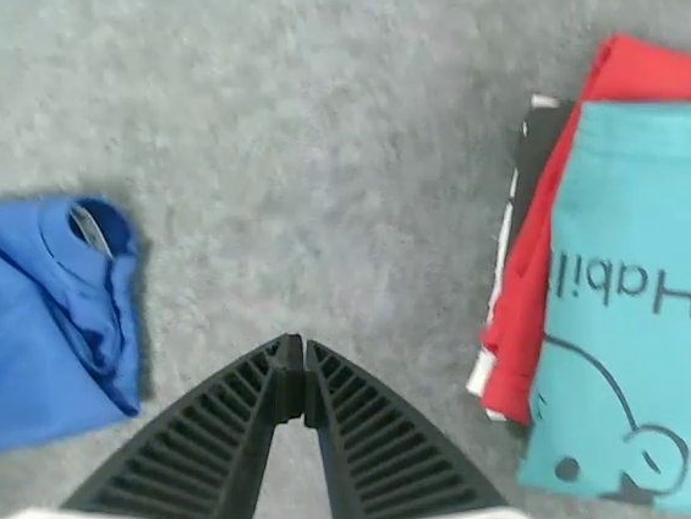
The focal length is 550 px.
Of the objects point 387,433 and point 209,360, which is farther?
point 209,360

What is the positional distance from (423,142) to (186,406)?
230 mm

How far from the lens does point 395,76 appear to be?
0.304 m

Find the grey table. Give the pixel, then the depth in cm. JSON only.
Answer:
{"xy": [303, 116], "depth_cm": 30.3}

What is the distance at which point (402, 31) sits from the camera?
0.307 meters

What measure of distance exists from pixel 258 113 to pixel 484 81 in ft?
0.410

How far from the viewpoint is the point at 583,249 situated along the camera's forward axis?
22.6 centimetres

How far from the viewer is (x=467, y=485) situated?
85mm

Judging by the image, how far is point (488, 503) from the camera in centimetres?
8.1

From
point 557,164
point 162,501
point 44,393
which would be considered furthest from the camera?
point 44,393

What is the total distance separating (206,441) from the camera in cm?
9.6

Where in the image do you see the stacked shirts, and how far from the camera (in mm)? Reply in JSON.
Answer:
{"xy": [620, 300], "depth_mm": 227}

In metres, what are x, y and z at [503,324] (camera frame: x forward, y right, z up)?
(0.248, 0.071, -0.029)

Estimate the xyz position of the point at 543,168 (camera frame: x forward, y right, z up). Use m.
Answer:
(0.263, 0.094, 0.043)

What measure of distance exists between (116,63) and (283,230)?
0.438 feet

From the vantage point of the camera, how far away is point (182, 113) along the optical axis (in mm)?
305

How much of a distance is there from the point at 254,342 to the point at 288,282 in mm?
36

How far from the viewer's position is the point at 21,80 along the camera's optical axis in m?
0.309

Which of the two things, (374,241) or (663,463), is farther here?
(374,241)
